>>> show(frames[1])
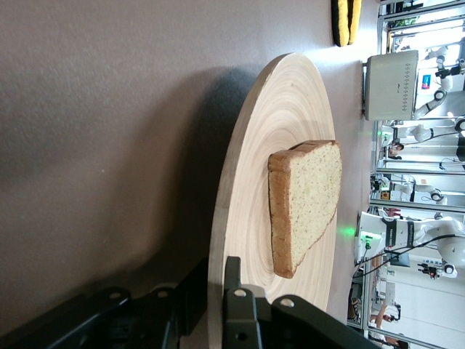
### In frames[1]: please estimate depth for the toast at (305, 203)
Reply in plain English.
Approximately 10.5 inches.

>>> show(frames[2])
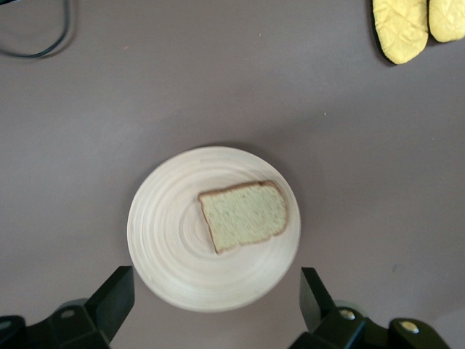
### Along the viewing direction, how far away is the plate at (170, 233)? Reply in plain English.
19.7 inches, roughly.

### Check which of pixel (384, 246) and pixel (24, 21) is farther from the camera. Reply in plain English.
Pixel (384, 246) is farther.

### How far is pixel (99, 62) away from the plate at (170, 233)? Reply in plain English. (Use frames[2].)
approx 12.0 inches

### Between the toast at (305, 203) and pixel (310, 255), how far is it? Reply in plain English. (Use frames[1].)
I'd say 4.0 inches.

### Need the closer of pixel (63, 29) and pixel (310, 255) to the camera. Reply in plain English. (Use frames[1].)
That would be pixel (63, 29).

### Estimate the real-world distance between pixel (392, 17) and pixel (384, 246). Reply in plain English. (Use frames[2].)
They're about 17.3 inches apart.

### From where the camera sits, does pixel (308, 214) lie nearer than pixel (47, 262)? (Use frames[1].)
Nope.

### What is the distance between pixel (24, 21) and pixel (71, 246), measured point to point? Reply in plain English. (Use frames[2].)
Approximately 14.2 inches.

